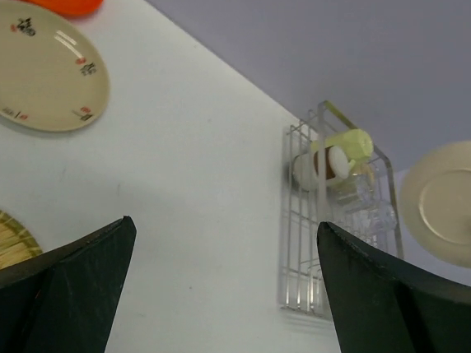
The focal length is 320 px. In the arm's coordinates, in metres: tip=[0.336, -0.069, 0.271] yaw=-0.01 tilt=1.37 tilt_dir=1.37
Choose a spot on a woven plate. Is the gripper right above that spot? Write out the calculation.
Woven plate: at (5, 243)
Spot straight below the gripper: (51, 278)
Error right in the image ≈ -0.048 m
Error up in the image ≈ 0.024 m
Image right, in the arm's axes = (cos(yaw), sin(yaw)) = (cos(-0.01), sin(-0.01)) = (1.000, -0.010)
Image up, in the arm's axes = (-sin(yaw), cos(yaw)) = (0.010, 1.000)
Move = error right * image right + error up * image up = -0.048 * (1.000, -0.010) + 0.024 * (0.010, 1.000) = (-0.048, 0.024) m
New position = tip + move = (0.336, -0.069) + (-0.048, 0.024) = (0.288, -0.045) m
Length of the move = sqrt((-0.048)^2 + 0.024^2) = 0.054 m
Lined up (within 0.02 m)? 0.054 >= 0.02, so no
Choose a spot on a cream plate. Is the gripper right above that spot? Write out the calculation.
Cream plate: at (42, 76)
Spot straight below the gripper: (51, 278)
Error right in the image ≈ -0.062 m
Error up in the image ≈ 0.216 m
Image right, in the arm's axes = (cos(yaw), sin(yaw)) = (cos(-0.01), sin(-0.01)) = (1.000, -0.010)
Image up, in the arm's axes = (-sin(yaw), cos(yaw)) = (0.010, 1.000)
Move = error right * image right + error up * image up = -0.062 * (1.000, -0.010) + 0.216 * (0.010, 1.000) = (-0.060, 0.217) m
New position = tip + move = (0.336, -0.069) + (-0.060, 0.217) = (0.276, 0.148) m
Length of the move = sqrt((-0.060)^2 + 0.217^2) = 0.225 m
Lined up (within 0.02 m)? 0.225 >= 0.02, so no
